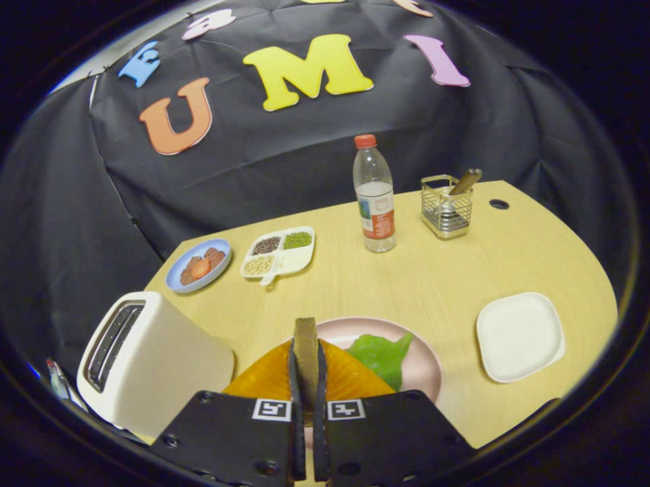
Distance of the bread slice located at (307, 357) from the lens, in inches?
4.3 inches

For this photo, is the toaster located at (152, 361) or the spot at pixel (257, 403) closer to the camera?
the spot at pixel (257, 403)

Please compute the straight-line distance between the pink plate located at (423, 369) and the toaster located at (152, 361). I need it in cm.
28.1 centimeters

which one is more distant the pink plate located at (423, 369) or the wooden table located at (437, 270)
the wooden table

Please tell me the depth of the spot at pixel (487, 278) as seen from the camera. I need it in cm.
28.2 centimeters

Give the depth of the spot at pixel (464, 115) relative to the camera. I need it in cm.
50.9 centimeters

